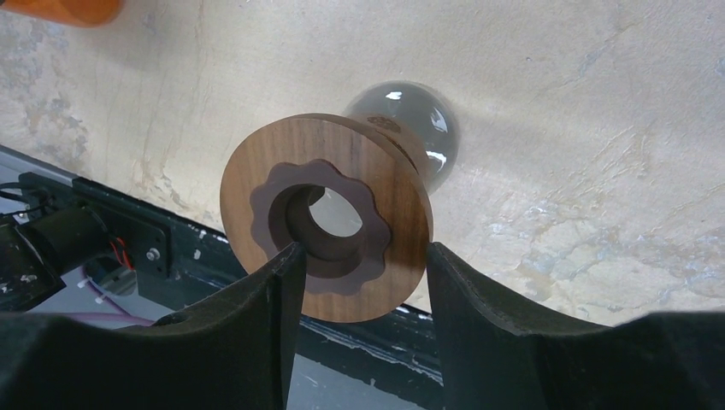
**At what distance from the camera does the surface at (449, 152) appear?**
10.9 inches.

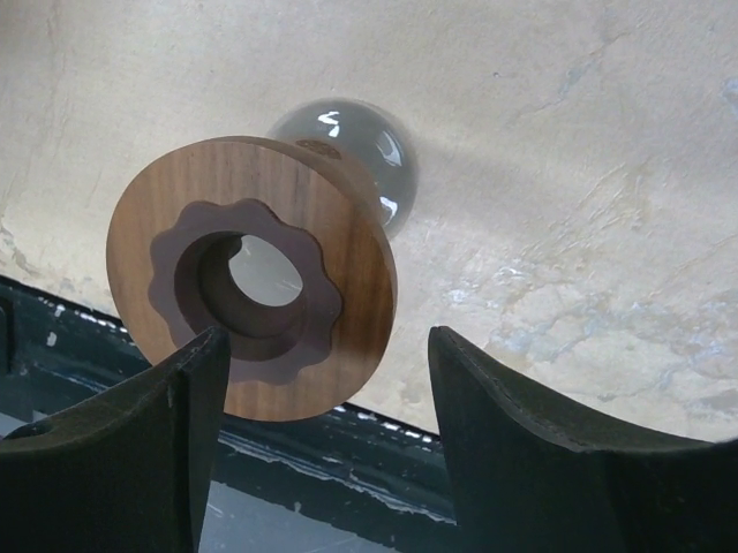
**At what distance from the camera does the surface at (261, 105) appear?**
10.9 inches.

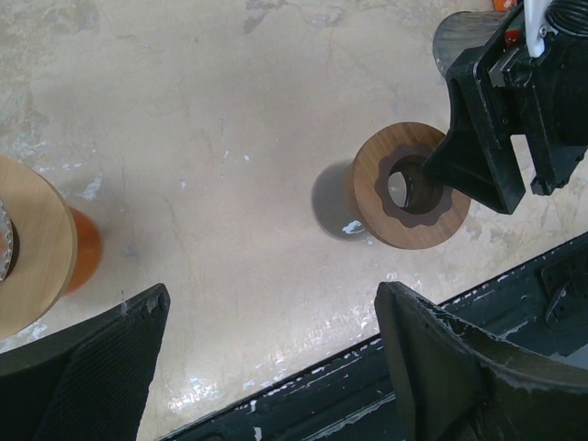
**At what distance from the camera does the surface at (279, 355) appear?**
16.2 inches.

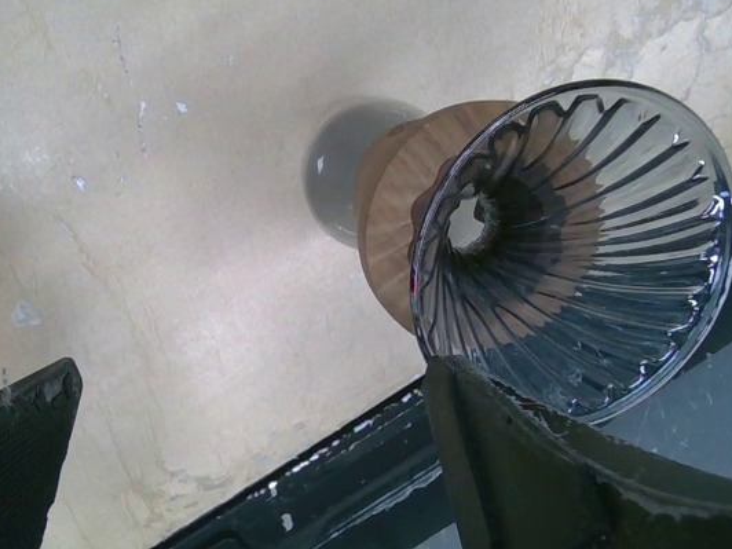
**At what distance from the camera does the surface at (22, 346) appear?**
12.9 inches.

